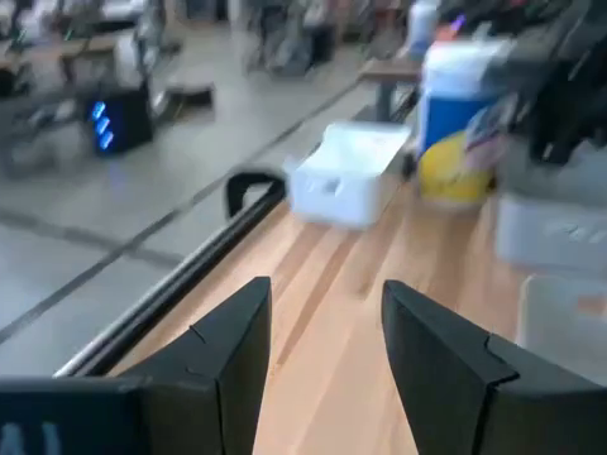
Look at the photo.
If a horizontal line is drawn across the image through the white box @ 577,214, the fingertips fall below it.
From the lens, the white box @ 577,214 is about 42.3cm away.
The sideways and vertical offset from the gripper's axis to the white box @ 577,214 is 28.1cm right and 7.3cm down.
